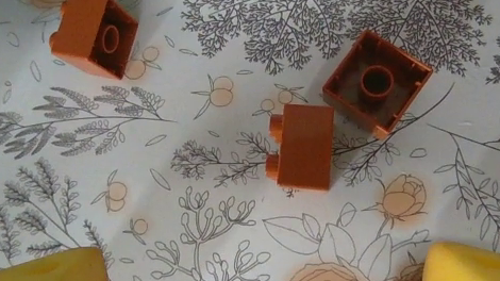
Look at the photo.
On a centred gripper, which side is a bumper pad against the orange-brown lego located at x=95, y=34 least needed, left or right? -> right
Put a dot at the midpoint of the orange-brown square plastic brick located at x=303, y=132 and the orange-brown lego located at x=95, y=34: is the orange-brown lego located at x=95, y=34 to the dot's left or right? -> left
